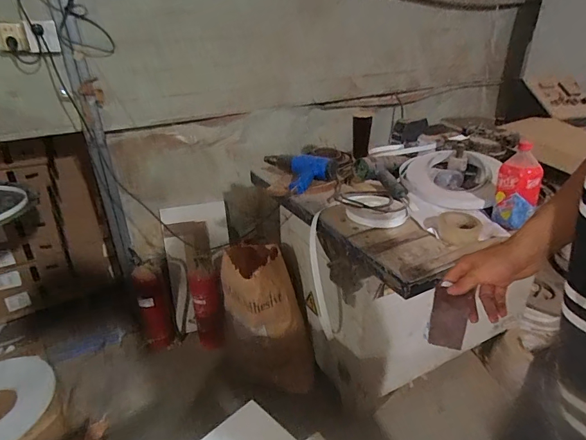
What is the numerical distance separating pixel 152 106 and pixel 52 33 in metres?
0.402

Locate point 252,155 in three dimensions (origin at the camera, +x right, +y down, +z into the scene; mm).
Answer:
(-187, -298, 1818)

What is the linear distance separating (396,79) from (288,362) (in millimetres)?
1688

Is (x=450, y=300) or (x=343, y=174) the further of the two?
(x=343, y=174)

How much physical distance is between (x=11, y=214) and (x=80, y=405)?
836mm

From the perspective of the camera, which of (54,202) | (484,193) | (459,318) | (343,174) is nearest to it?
(459,318)

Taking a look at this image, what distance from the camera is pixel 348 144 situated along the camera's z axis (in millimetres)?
2129

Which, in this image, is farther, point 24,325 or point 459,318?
point 24,325

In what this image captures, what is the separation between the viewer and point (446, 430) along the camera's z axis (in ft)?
4.816

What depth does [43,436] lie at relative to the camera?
125.1cm

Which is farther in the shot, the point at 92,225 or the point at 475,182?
the point at 92,225

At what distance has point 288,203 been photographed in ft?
3.920

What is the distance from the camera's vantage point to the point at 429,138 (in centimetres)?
154.8

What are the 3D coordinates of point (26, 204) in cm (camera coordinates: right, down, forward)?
(-78.4, -4.5, 114.0)

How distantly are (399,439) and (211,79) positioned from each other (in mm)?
1690

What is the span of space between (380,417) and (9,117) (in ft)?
5.368

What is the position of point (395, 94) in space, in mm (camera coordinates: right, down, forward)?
(596, -731, 2289)

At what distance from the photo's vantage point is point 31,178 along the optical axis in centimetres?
156.1

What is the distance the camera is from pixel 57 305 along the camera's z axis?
184.4 cm

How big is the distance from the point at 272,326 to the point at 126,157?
840 millimetres

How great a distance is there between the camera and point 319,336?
1485mm

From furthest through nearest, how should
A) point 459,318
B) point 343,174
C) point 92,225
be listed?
1. point 92,225
2. point 343,174
3. point 459,318

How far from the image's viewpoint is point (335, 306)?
1.261 metres
